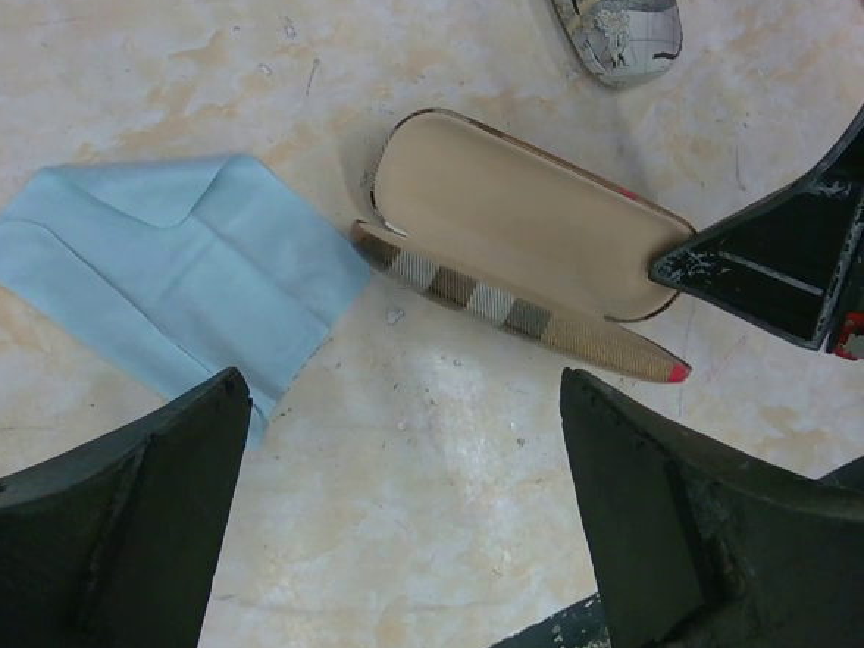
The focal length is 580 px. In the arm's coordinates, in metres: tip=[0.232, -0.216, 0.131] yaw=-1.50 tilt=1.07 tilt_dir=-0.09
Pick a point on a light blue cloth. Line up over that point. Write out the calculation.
Light blue cloth: pixel (190, 269)
Where the gripper would land: (336, 396)
Gap right in the image ≈ -0.065 m
Gap up in the image ≈ 0.054 m
Image right, in the arm's axes = (cos(yaw), sin(yaw)) = (cos(-1.50), sin(-1.50)) = (0.071, -0.997)
Image up, in the arm's axes = (-sin(yaw), cos(yaw)) = (0.997, 0.071)
Move = gap right * image right + gap up * image up = -0.065 * (0.071, -0.997) + 0.054 * (0.997, 0.071) = (0.049, 0.069) m
Goal = tip + move = (0.232, -0.216) + (0.049, 0.069) = (0.281, -0.147) m
Length of the move = sqrt(0.049^2 + 0.069^2) = 0.085 m
Lined up before the move (within 0.02 m)? 0.085 >= 0.02, so no
